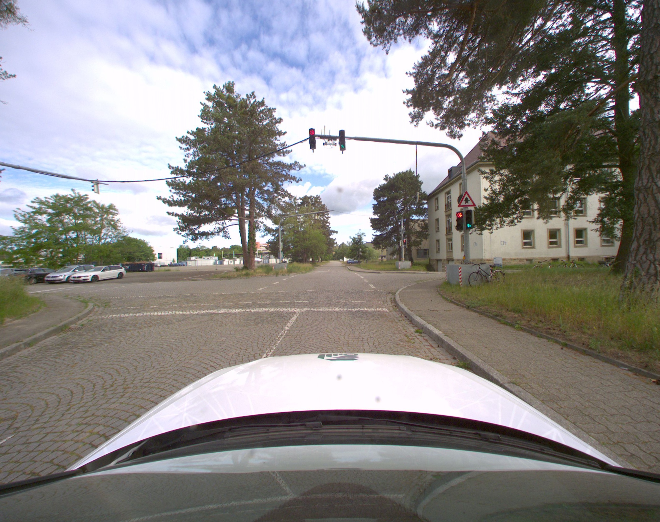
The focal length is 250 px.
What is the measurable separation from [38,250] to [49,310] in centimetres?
3005

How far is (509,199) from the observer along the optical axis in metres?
14.0

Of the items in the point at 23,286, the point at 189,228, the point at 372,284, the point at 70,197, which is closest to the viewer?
the point at 23,286

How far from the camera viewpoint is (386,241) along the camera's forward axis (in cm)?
4204

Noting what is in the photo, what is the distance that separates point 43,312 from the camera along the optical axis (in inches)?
324

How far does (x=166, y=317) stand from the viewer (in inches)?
279

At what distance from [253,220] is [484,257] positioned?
26.6 meters

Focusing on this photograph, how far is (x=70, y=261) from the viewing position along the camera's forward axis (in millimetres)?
30138

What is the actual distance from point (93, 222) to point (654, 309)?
46551 mm

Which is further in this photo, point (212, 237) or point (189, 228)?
point (212, 237)

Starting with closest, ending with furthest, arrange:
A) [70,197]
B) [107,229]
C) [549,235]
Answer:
1. [549,235]
2. [70,197]
3. [107,229]

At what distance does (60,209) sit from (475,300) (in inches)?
1641

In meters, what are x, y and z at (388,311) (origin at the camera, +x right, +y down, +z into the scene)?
(1.63, 1.55, 7.49)

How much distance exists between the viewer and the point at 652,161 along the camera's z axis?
4241 millimetres

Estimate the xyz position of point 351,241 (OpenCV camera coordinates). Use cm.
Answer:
(378, -410, 5609)

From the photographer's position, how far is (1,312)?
22.2 feet

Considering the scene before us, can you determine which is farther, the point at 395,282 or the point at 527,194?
the point at 395,282

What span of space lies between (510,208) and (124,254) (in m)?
47.2

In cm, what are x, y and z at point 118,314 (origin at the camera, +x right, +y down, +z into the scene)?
(-716, 178, 816)

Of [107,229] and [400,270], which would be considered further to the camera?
[107,229]

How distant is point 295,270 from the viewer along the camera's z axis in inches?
1100

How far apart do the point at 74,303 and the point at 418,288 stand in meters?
14.9

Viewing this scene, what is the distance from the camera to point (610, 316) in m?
3.84
